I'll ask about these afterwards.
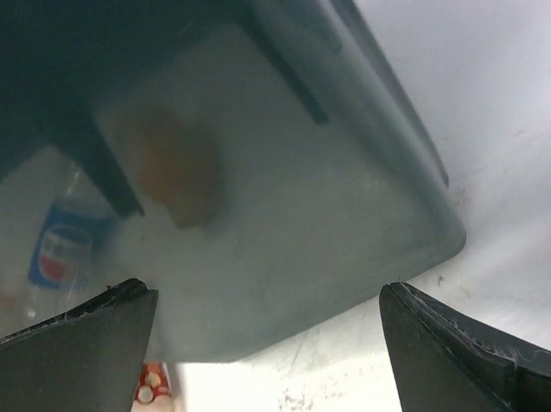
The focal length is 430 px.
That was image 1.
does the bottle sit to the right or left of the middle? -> Left.
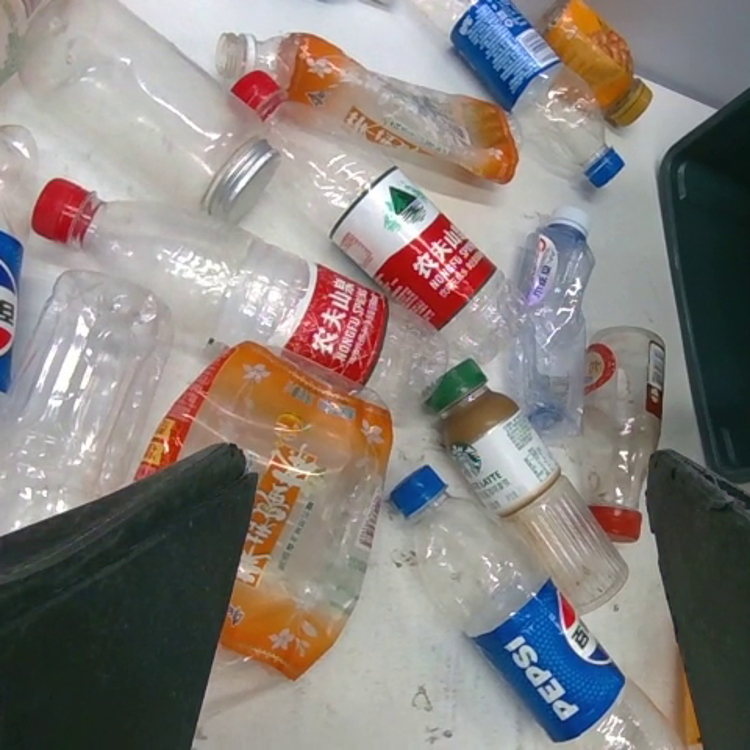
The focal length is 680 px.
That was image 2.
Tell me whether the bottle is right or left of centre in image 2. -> Right.
